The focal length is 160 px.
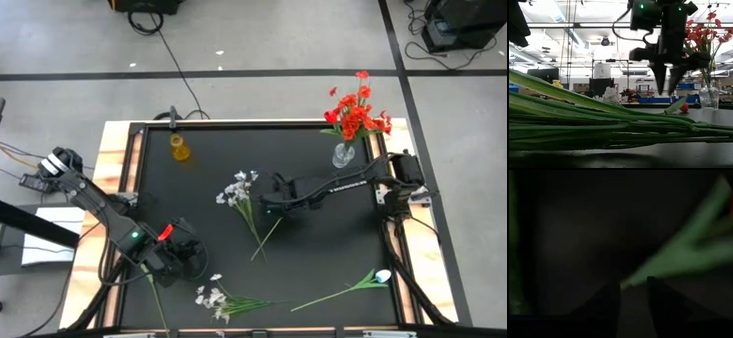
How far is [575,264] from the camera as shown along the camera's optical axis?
0.16 meters

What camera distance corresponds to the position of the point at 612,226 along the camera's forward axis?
0.15 meters

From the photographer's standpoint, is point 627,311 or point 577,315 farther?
point 627,311

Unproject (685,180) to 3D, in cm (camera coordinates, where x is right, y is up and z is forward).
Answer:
(5.8, 6.6, 14.4)

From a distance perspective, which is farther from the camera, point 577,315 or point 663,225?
point 663,225

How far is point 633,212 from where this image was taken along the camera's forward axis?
0.497 ft

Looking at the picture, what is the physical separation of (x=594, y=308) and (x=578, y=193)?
0.12m

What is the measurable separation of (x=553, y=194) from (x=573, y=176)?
27 millimetres

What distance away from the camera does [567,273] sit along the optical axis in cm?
16.5

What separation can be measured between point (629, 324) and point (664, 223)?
0.358 ft

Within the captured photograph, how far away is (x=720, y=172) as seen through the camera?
0.14m

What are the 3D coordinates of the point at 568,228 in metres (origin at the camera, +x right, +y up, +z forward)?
(-0.051, 0.025, 0.158)

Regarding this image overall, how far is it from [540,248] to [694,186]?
15.9cm

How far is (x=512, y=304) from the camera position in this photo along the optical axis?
170 mm

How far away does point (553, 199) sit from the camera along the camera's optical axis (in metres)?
0.15

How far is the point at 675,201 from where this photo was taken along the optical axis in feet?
0.48

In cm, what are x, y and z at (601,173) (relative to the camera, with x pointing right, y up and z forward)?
(-1.8, 7.5, 14.9)

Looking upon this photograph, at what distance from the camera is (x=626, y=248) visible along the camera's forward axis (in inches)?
6.17

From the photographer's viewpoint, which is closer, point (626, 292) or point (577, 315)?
point (577, 315)

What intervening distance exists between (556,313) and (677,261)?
137mm

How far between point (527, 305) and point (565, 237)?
0.289 feet
